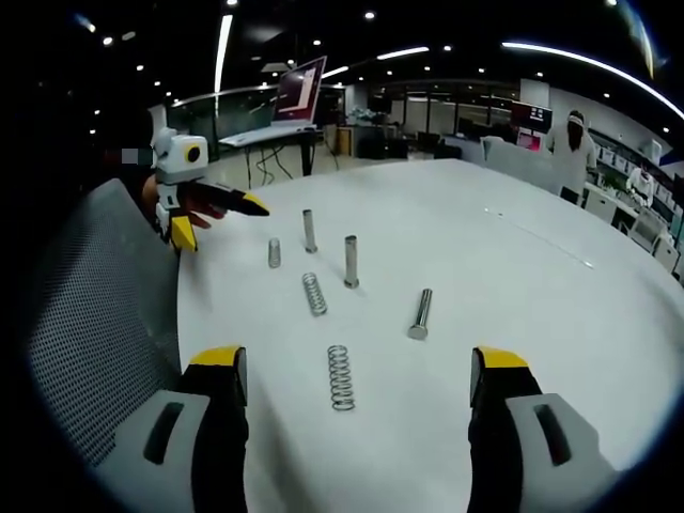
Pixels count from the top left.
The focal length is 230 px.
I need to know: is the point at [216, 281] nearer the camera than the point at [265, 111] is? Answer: yes
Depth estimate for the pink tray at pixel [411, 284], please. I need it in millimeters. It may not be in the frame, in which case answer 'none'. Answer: none
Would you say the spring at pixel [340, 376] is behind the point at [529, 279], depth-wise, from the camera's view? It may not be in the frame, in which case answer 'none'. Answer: no
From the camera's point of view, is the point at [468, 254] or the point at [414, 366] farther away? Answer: point at [468, 254]
